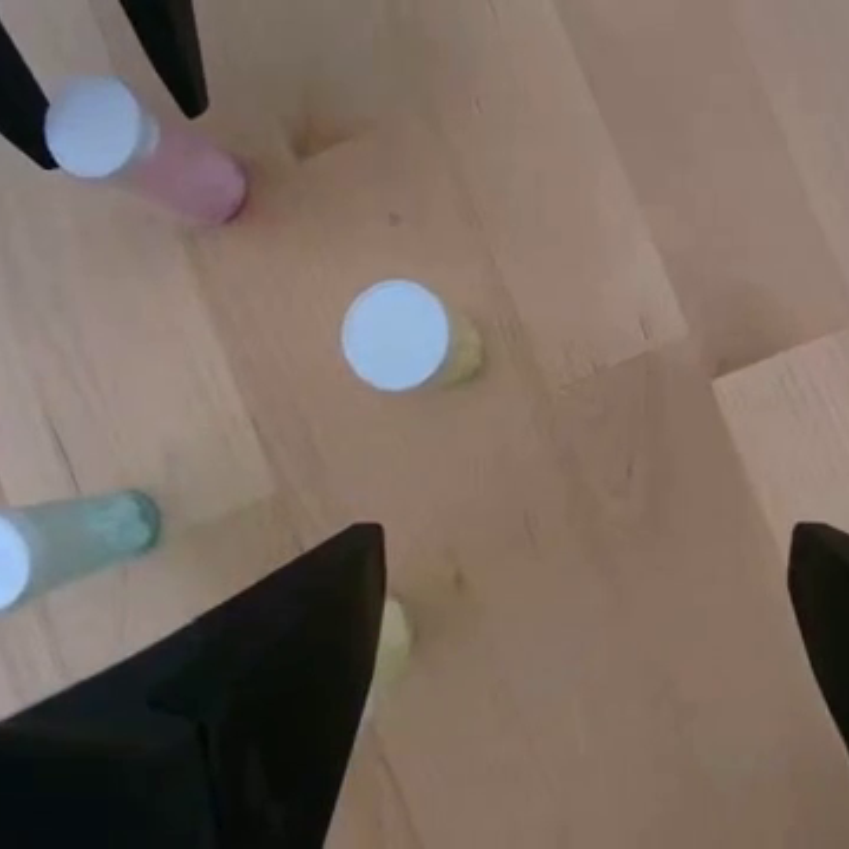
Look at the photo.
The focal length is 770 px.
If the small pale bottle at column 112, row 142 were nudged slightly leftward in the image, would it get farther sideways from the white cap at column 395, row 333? yes
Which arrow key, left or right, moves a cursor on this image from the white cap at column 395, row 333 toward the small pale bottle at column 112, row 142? left
